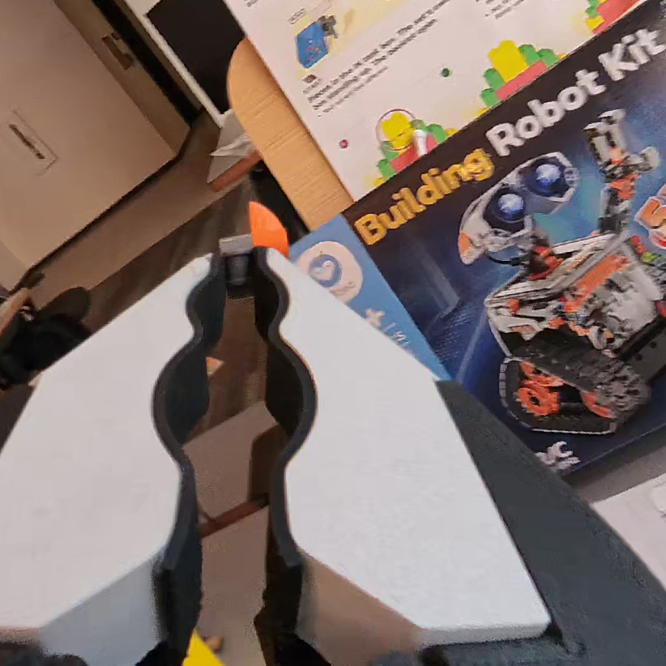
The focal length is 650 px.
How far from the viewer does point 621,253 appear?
42.0 cm

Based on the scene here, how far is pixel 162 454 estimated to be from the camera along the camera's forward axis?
0.082 meters

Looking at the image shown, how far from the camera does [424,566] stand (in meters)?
0.072

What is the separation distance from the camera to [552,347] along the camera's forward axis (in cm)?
43.4

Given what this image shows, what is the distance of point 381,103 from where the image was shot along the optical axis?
49.3 centimetres

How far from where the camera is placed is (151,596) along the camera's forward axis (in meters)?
0.069

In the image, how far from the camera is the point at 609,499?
0.442 metres

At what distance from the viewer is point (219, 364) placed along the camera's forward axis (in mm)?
2693

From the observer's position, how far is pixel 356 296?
1.451ft
